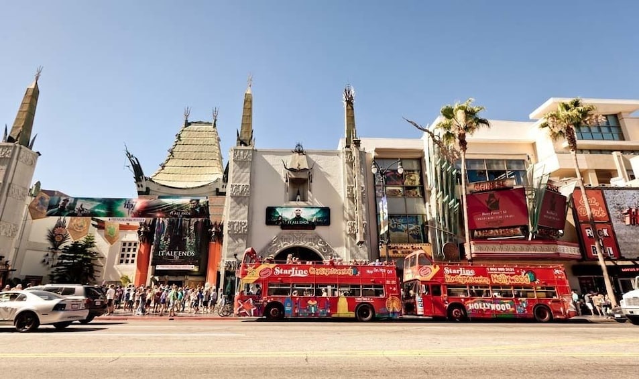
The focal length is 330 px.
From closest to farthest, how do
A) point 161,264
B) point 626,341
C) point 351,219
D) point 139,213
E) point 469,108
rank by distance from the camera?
1. point 626,341
2. point 469,108
3. point 351,219
4. point 161,264
5. point 139,213

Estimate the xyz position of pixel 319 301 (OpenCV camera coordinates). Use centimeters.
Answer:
(0, 624, 1836)

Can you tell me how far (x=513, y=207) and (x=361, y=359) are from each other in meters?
26.5

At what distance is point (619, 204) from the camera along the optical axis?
97.7 feet

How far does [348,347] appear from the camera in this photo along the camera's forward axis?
8.07 m

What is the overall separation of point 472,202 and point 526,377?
85.7 feet

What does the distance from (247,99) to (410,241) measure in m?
22.0

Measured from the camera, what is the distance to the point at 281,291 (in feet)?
61.1

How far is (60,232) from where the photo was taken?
42.4 meters

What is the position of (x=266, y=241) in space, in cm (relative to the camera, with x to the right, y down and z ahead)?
(-468, 456, 2908)

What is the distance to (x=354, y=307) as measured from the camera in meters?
18.4

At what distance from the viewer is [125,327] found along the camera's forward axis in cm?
1293

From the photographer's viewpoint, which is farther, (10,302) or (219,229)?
(219,229)

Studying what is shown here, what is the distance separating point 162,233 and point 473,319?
32.9 m

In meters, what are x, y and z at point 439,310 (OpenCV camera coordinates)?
(6.68, 6.75, 18.33)

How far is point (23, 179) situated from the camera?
31.2 meters

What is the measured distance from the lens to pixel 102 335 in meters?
10.1

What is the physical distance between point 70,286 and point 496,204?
30.0 m

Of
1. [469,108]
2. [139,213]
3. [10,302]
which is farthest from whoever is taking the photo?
[139,213]

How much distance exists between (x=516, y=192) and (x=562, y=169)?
11400 millimetres

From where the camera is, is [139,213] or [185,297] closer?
[185,297]

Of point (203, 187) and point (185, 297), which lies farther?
point (203, 187)

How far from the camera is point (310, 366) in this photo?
596 cm
